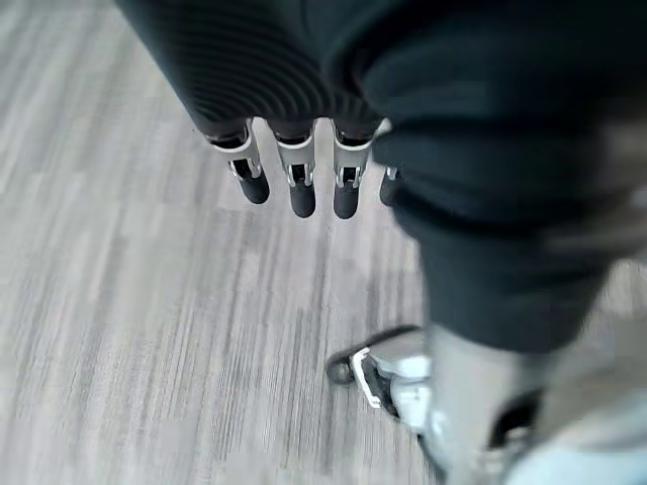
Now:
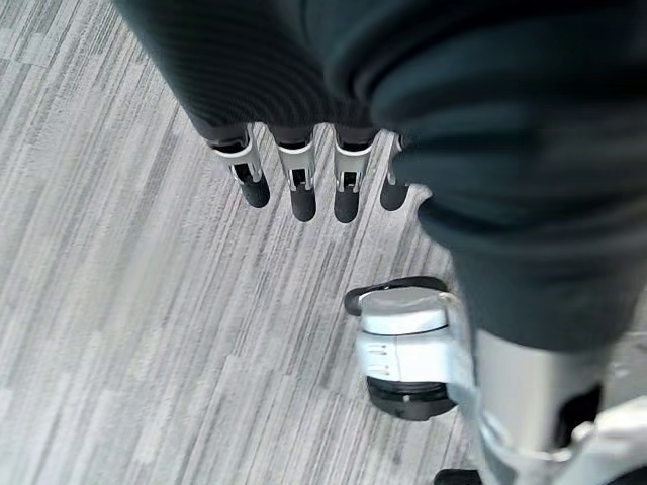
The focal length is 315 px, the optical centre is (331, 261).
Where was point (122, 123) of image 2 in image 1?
[69, 237]
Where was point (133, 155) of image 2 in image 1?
[84, 266]
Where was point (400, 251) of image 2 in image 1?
[372, 304]
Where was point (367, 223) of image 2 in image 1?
[332, 283]
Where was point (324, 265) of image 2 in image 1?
[297, 336]
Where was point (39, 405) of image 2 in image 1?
out of view
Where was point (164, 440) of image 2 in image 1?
out of view
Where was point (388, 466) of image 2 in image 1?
out of view
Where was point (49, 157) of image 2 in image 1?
[1, 286]
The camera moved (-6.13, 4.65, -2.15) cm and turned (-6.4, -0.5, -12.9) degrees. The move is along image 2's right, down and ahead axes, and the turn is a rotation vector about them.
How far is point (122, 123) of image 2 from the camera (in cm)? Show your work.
Match in image 1: (69, 237)
Lens distortion: small
Without the rotation = (69, 237) rotated by (6.4, 0.5, 12.9) degrees = (83, 143)
Shift in x = 83 - 122 = -39 px
Pixels from centre = 83 - 331 = -248 px
Depth = (focal length · move right - pixels from centre · move ahead) / shift = (315 · (-6.13) - (-248) · (-2.15)) / (-39) = (-1930.95 - 533.2) / (-39) = -2464.15 / (-39) = 63.2 cm
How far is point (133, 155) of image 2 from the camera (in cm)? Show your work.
Match in image 1: (84, 266)
Lens distortion: small
Without the rotation = (84, 266) rotated by (6.4, 0.5, 12.9) degrees = (94, 176)
Shift in x = 94 - 133 = -39 px
Pixels from centre = 94 - 331 = -237 px
Depth = (focal length · move right - pixels from centre · move ahead) / shift = (315 · (-6.13) - (-237) · (-2.15)) / (-39) = (-1930.95 - 509.55) / (-39) = -2440.5 / (-39) = 62.6 cm
